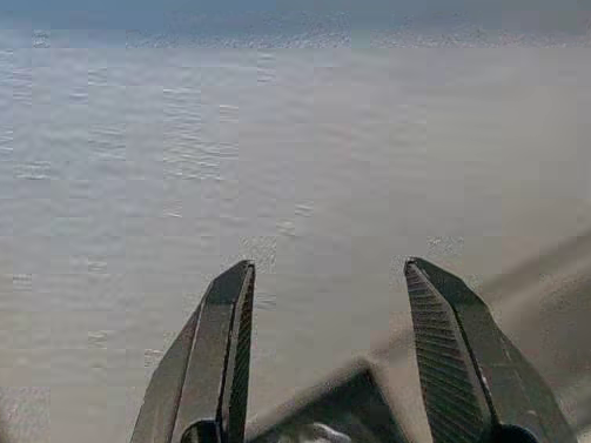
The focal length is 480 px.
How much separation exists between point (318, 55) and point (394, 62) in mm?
63

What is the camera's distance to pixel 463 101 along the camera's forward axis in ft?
1.23

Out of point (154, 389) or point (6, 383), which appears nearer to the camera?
point (154, 389)

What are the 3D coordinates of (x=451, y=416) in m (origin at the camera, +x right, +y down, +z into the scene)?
(0.026, 0.032, 0.080)

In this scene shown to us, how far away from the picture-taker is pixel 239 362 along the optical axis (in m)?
0.08

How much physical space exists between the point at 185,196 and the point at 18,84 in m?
0.11

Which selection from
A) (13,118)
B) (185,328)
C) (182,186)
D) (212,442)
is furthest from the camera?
(182,186)

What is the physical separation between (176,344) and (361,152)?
28.0 cm

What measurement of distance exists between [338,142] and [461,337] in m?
0.26

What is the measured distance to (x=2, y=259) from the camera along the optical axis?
0.24 m

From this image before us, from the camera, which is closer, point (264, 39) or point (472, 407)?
point (472, 407)

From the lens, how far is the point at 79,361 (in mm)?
289

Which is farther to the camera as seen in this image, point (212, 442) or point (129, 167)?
point (129, 167)

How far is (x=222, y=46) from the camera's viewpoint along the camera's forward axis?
0.26 metres

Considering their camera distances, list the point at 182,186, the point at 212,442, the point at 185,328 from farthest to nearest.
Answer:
the point at 182,186 → the point at 185,328 → the point at 212,442

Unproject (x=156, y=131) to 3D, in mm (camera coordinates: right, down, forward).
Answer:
(-77, -51, 261)

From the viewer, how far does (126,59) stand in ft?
0.78

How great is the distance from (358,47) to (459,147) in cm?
13.6

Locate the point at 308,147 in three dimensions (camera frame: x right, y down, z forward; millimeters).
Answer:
(9, -50, 320)

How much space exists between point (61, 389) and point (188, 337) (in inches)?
10.09

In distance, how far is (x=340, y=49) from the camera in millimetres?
304

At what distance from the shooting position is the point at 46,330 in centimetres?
27.1

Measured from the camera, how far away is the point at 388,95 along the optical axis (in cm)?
33.8
